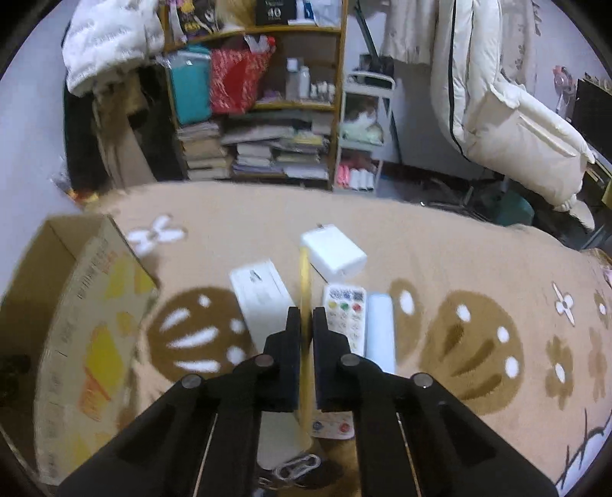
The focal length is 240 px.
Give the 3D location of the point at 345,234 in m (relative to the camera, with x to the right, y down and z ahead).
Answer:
(0.051, -0.025, 0.301)

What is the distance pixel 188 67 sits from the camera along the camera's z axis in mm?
550

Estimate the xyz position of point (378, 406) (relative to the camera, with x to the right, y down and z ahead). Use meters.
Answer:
(0.020, 0.041, 0.052)

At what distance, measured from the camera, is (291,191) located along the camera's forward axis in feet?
1.195

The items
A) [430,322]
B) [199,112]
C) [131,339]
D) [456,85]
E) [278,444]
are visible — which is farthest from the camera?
[199,112]

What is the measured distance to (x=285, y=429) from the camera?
0.450 ft

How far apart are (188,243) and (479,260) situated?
0.404 meters

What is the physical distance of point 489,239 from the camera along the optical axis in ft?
1.030

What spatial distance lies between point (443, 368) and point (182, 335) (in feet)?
0.840

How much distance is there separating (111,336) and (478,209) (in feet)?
4.712

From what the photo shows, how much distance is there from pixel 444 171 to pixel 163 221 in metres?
1.371

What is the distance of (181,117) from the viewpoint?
721mm

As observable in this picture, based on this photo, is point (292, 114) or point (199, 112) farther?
point (292, 114)

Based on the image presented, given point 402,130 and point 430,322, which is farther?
point 402,130

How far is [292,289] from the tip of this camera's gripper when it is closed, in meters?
0.114

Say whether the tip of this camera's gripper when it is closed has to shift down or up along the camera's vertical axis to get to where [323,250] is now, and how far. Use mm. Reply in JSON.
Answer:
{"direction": "up", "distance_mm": 40}

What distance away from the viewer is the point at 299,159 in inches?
37.70

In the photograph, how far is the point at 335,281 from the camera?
24.6 cm

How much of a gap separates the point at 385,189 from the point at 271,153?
59.6 cm

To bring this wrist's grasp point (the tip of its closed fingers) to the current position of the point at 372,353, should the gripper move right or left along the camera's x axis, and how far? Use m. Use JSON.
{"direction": "right", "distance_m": 0.055}

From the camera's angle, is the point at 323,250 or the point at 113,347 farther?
the point at 323,250

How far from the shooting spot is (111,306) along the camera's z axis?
5.83 inches

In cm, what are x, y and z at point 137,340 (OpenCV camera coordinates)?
(-17.4, 8.9, 18.5)

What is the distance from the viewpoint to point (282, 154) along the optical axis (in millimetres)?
945

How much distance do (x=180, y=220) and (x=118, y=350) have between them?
20.8 centimetres

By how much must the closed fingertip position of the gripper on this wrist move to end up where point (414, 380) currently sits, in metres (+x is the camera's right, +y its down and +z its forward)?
(0.033, 0.003, -0.068)

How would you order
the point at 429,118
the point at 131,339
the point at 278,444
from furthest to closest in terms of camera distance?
the point at 429,118 → the point at 131,339 → the point at 278,444
